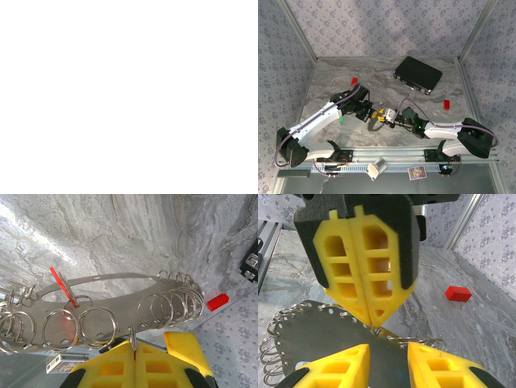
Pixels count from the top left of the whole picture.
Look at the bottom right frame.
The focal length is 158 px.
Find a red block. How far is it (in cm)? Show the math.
Position in the image: (458, 293)
Edges: (445, 292), (471, 295)
Size in pixels = sqrt((471 - 445)^2 + (295 - 292)^2) = 26 px
Real size ≈ 6.9 cm
Distance from the camera = focal length * real size / size in pixels = 158 * 6.9 / 26 = 41.9 cm
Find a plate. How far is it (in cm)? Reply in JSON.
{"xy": [319, 339], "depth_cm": 13.8}
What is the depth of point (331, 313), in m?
0.131
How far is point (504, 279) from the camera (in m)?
0.581
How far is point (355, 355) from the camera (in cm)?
7.6
